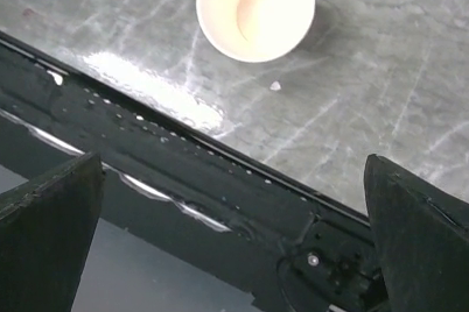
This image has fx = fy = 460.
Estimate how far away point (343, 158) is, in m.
0.430
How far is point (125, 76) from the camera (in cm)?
46.0
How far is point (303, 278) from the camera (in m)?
0.439
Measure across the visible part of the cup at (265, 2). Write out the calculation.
Physical span ≈ 8.9 cm
Edge pixels: (196, 2), (314, 2)
Span in the image = 314 - 196 = 118 px
